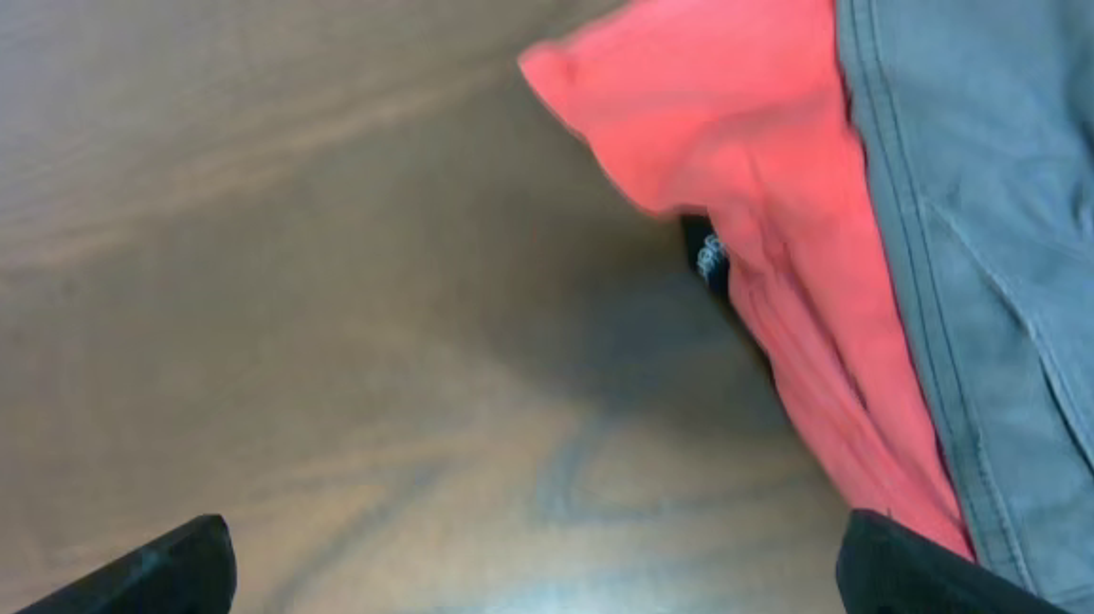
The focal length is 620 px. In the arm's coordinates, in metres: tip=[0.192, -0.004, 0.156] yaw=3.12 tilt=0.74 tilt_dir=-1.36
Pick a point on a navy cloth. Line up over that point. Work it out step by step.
Navy cloth: pixel (998, 84)
Going straight down, the gripper lands at: (616, 537)
Offset right in the picture ≈ 0.158 m
Offset up in the picture ≈ 0.170 m
Picture right, in the arm's axes = (cos(yaw), sin(yaw)) = (cos(3.12), sin(3.12)) = (-1.000, 0.022)
Picture up, in the arm's axes = (-sin(yaw), cos(yaw)) = (-0.022, -1.000)
Move = offset right × picture right + offset up × picture up = 0.158 × (-1.000, 0.022) + 0.170 × (-0.022, -1.000) = (-0.162, -0.167) m
New position = tip + move = (0.192, -0.004) + (-0.162, -0.167) = (0.030, -0.171) m
Distance to move = √((-0.162)² + (-0.167)²) = 0.233 m
Lined up before the move (within 0.02 m)? 0.233 ≥ 0.02, so no
